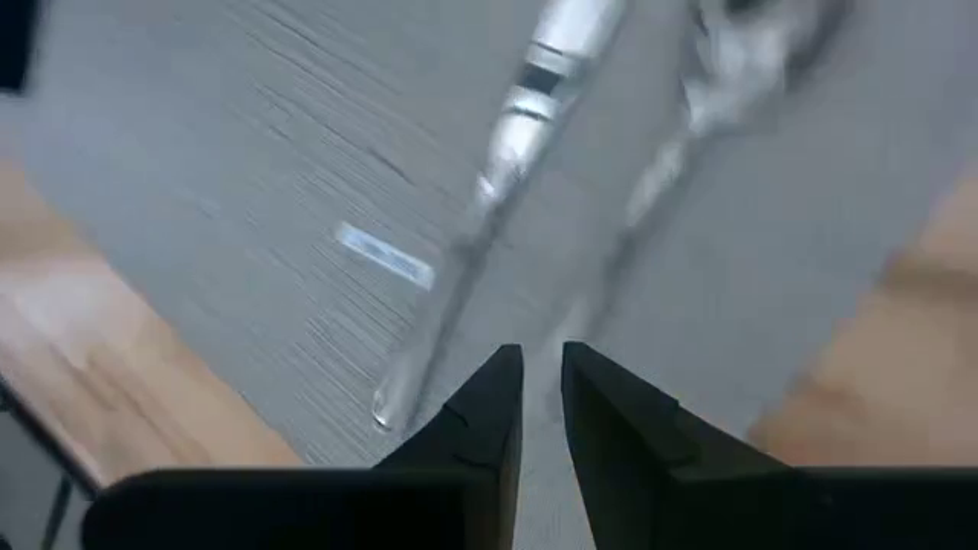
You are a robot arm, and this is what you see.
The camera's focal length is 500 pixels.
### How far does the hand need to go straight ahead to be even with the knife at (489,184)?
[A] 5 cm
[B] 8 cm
[B]

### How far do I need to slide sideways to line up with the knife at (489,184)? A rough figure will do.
Left by 1 cm

